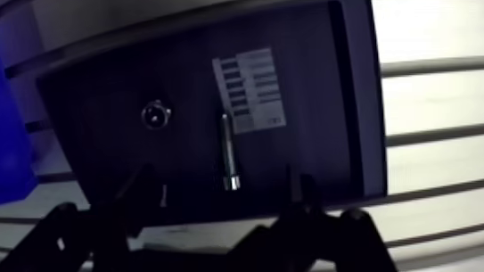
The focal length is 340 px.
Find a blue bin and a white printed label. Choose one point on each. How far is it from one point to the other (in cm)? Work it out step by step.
Blue bin: pixel (10, 178), depth ~ 20.5 cm
White printed label: pixel (244, 71), depth ~ 19.8 cm
Gap across the image ~ 20.3 cm
Depth gap = 20.5 - 19.8 = 0.7 cm
Total distance = sqrt(gap across the image**2 + depth gap**2) = sqrt(20.3**2 + 0.7**2) = 20.3 cm
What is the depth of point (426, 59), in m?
0.196
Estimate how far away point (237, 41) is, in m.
0.190
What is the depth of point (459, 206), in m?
0.249
